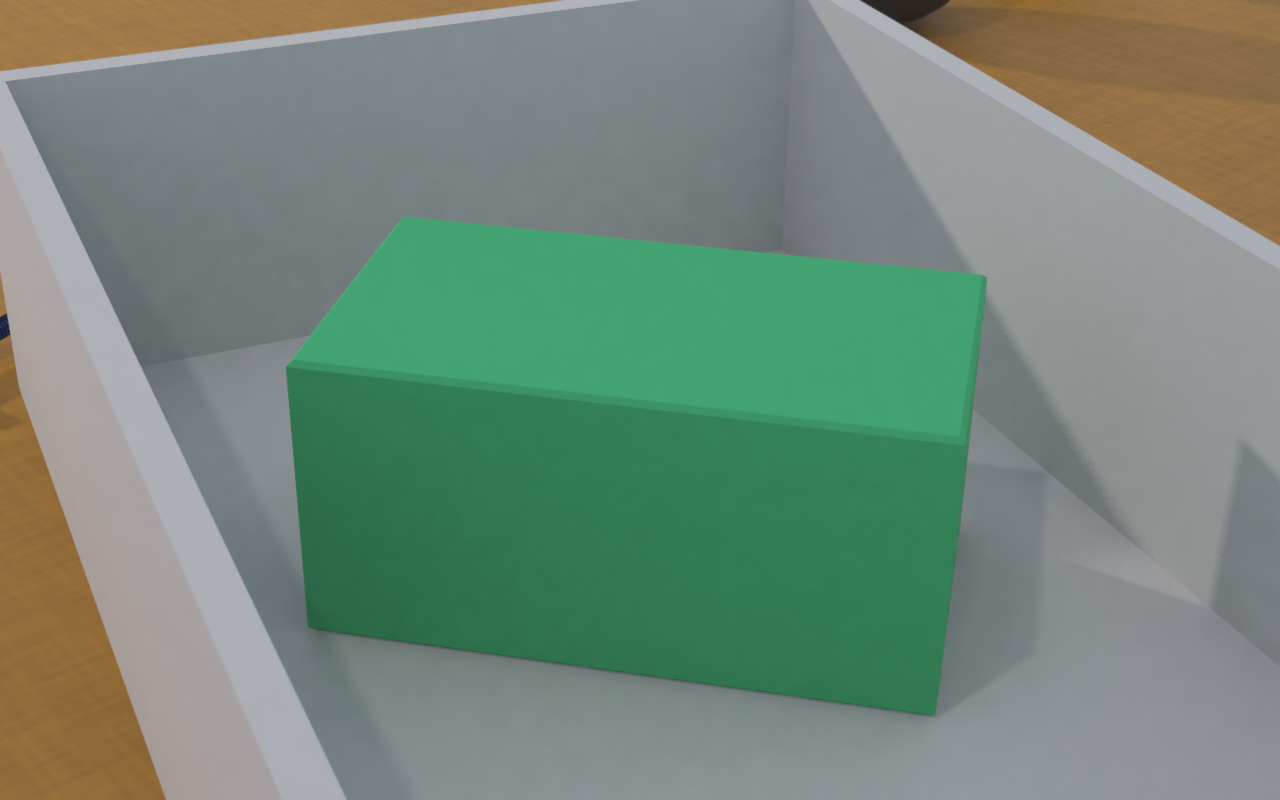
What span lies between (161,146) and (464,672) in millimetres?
149

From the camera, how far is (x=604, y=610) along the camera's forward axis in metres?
0.349

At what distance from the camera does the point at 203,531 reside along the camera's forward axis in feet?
0.866

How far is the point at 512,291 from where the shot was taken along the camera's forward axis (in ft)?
1.191

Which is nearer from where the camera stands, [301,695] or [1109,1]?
[301,695]

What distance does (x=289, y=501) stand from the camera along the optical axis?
0.405 metres

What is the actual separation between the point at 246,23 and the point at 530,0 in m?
0.100

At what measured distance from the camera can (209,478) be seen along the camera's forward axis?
1.353ft

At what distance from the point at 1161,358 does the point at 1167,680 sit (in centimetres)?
6.2

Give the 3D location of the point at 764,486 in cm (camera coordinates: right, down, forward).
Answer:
(2.1, 1.4, 33.0)

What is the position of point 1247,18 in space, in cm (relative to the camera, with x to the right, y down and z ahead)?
(21.4, -13.4, 69.5)

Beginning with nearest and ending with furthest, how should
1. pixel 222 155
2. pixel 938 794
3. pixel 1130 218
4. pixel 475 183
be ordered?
pixel 938 794
pixel 1130 218
pixel 222 155
pixel 475 183

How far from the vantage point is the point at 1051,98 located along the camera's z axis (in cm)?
62.3

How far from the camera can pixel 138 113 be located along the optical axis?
16.82 inches

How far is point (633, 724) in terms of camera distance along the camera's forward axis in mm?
343

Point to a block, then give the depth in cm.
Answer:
(641,458), 33.2 cm

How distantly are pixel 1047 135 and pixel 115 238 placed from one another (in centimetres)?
20.3

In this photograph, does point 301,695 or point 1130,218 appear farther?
point 1130,218
